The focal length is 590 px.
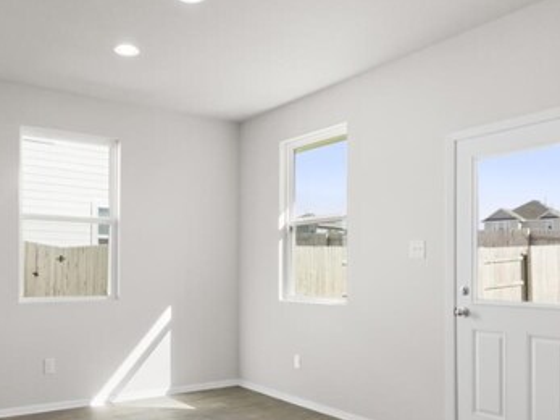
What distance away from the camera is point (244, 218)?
241 inches

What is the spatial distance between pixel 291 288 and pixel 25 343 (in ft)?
8.00

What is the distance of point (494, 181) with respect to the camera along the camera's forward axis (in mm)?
3891

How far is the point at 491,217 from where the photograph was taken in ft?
12.8

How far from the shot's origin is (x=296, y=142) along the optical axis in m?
5.55

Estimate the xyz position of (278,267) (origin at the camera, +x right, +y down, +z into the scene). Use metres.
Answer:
(-0.03, 0.55, 5.64)

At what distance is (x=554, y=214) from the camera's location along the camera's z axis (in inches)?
142

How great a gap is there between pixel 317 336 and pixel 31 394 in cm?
246

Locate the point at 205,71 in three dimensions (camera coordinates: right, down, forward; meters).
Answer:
(-0.59, -1.08, 4.59)

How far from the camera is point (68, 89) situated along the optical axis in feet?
16.2

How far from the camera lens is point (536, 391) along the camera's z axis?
3603mm

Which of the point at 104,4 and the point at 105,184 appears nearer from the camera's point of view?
the point at 104,4

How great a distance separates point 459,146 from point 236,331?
3.07m

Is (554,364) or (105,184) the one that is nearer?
(554,364)

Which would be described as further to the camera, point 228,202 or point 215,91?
point 228,202

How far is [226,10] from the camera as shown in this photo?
11.6 ft

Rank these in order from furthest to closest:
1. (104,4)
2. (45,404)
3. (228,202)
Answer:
1. (228,202)
2. (45,404)
3. (104,4)

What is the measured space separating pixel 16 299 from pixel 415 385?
3.16 meters

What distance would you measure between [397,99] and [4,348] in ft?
12.0

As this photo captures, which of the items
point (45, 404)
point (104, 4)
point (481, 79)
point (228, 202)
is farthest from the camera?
point (228, 202)

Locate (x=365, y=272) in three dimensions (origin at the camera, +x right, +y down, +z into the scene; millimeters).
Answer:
(645, 483, 4689)

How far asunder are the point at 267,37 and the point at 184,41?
0.55 meters

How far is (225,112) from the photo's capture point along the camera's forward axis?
5.79 metres
